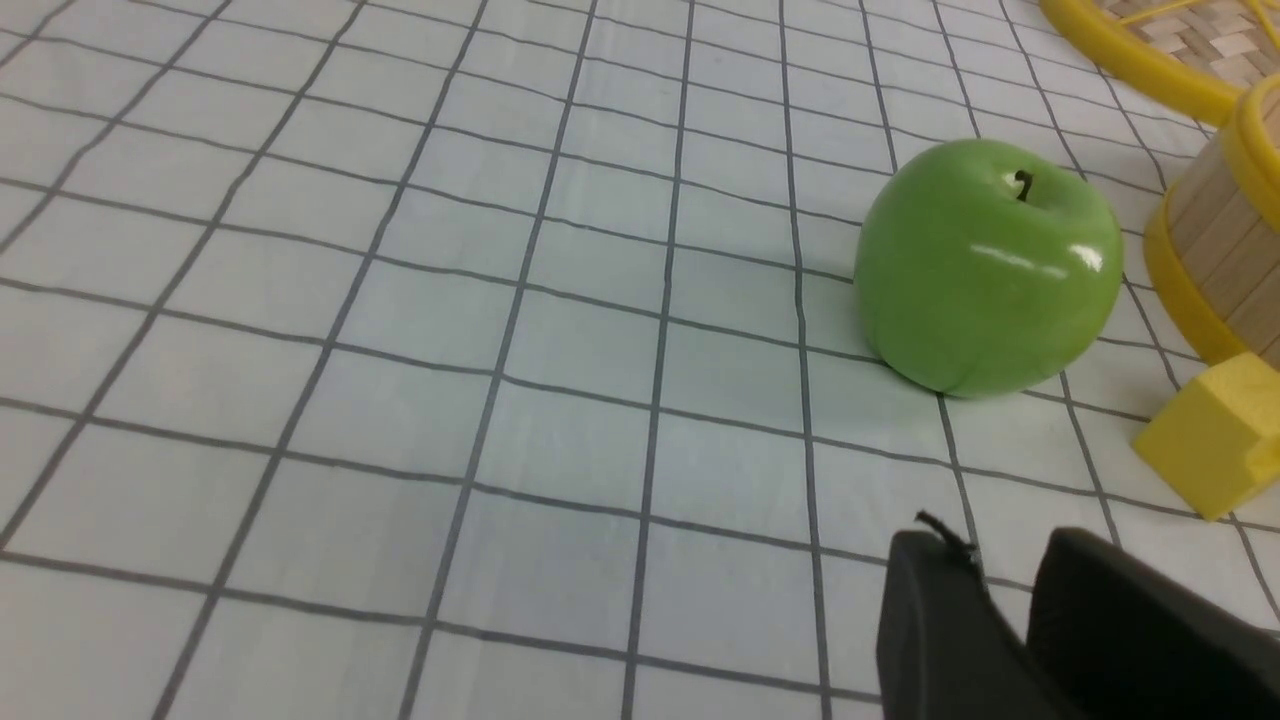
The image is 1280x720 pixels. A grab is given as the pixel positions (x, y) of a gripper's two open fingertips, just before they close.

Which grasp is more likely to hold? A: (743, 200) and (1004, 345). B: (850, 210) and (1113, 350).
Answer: B

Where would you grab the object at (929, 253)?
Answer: [[855, 204], [1115, 344]]

